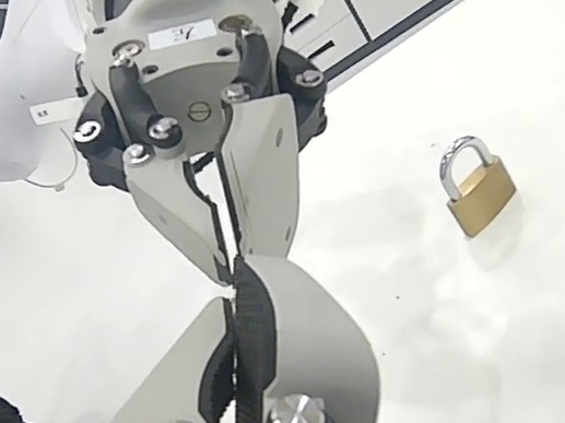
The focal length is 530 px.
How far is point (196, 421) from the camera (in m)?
0.089
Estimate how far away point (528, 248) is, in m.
0.312
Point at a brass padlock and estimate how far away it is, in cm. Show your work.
Position in the image: (487, 188)
Edges: (448, 206), (498, 156)
Span in pixels = √((498 - 448)² + (206 - 156)²) = 71 px
Real span ≈ 4.4 cm
Distance = focal length × real span / span in pixels = 530 × 4.4 / 71 = 32.8 cm
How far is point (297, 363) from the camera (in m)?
0.096
